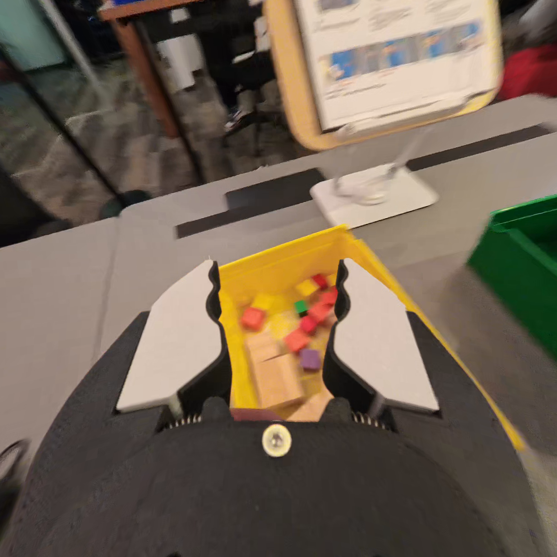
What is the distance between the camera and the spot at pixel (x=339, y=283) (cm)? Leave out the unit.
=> 11.9
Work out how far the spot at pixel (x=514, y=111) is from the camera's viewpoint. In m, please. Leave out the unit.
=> 0.646
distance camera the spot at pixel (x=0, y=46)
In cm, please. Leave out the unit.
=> 100.6
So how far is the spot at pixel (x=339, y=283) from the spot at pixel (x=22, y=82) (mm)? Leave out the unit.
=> 1807
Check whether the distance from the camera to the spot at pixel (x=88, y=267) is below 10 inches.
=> nope
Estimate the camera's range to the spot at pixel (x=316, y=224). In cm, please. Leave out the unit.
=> 49.5
